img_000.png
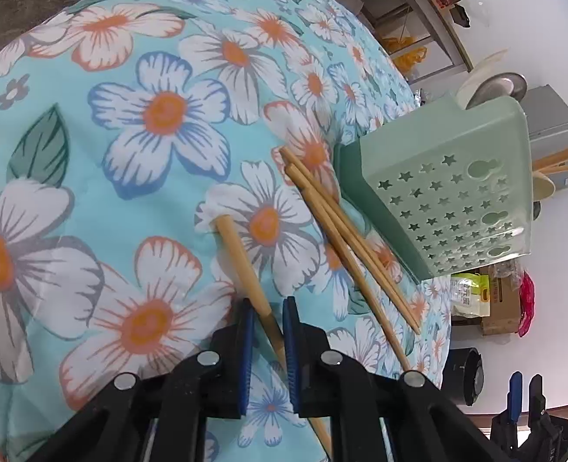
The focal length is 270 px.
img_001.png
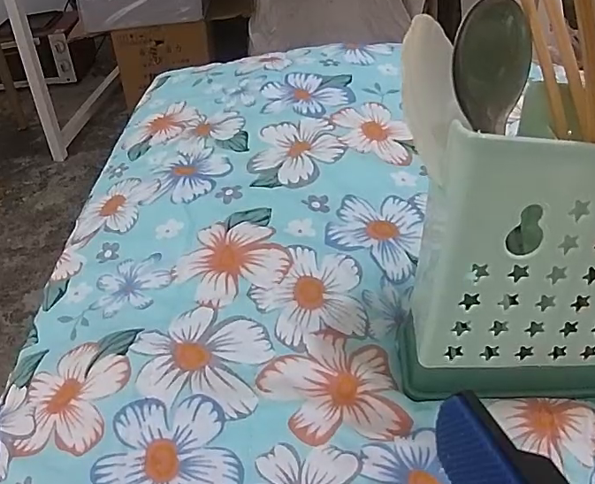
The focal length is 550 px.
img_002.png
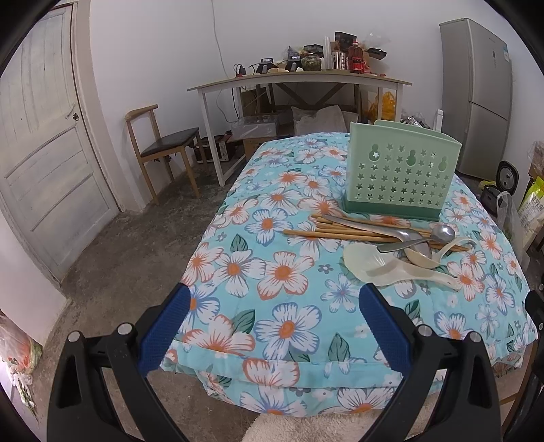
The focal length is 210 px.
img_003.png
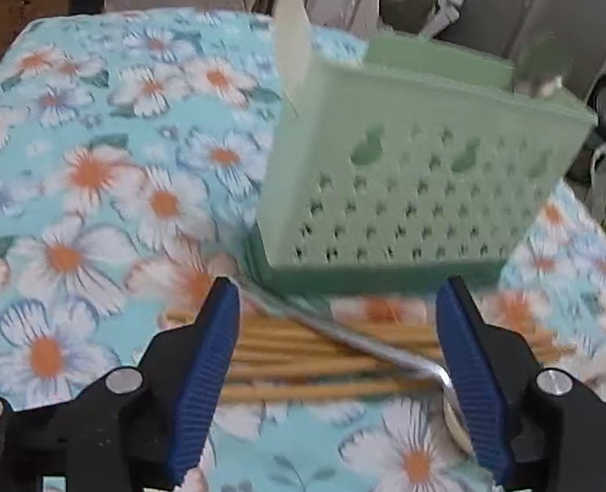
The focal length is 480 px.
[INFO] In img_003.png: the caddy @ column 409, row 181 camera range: 24.4cm
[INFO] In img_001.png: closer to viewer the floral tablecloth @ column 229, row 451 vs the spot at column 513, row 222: the spot at column 513, row 222
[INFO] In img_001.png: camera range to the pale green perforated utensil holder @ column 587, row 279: 21.4cm
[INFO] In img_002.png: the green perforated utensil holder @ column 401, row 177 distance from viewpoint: 26.2cm
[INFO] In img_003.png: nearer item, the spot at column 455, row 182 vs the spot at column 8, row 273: the spot at column 8, row 273
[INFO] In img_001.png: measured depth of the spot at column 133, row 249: 33.8cm
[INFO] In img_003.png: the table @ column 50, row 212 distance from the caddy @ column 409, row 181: 20.5cm
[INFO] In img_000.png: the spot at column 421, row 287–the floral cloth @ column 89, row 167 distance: 31.7cm
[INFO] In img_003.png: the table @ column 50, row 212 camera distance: 25.5cm
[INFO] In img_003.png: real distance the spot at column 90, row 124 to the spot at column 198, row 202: 10.8cm
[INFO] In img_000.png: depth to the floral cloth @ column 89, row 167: 7.3cm
